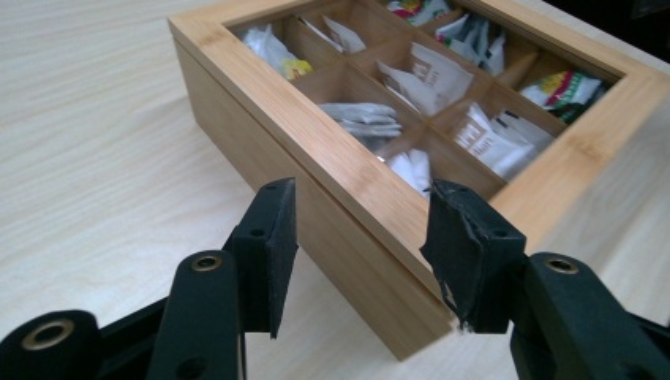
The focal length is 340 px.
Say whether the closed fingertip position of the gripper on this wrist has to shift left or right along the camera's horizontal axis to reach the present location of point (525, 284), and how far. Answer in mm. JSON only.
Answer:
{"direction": "right", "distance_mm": 28}

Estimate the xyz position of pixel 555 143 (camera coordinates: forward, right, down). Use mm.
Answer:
(170, 111, -23)

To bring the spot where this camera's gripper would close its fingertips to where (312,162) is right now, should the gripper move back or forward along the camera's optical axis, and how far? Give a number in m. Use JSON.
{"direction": "forward", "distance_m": 0.041}

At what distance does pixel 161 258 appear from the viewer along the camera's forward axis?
20.8cm

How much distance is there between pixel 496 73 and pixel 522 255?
0.217 m

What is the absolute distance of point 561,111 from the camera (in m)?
0.215

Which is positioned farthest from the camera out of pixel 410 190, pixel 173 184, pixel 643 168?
pixel 643 168

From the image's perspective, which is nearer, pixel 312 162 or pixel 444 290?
pixel 444 290

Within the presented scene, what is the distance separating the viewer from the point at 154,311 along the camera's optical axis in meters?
0.065

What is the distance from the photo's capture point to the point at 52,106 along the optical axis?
268 millimetres

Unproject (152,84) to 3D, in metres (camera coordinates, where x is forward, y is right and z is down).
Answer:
(0.294, -0.156, -0.090)

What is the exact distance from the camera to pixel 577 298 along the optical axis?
0.192ft

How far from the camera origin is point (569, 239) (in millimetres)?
250

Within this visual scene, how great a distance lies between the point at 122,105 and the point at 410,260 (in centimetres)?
26.6

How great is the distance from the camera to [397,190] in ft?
0.472

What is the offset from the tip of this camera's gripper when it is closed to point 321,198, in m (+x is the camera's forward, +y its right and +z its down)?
(0.050, -0.016, -0.002)

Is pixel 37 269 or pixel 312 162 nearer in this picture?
pixel 312 162

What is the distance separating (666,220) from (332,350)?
286 millimetres

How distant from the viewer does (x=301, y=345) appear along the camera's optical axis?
0.189 meters

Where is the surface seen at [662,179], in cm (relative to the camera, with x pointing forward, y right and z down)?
(29.9, 29.0, -0.8)

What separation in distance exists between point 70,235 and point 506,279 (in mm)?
242

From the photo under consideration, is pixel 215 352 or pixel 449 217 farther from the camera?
pixel 449 217

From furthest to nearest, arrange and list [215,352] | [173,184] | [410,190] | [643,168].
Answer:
1. [643,168]
2. [173,184]
3. [410,190]
4. [215,352]

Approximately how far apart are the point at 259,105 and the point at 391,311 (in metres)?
0.119

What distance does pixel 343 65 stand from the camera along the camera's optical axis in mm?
219

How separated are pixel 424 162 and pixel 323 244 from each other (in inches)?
2.85

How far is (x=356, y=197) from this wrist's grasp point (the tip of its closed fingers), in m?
0.029
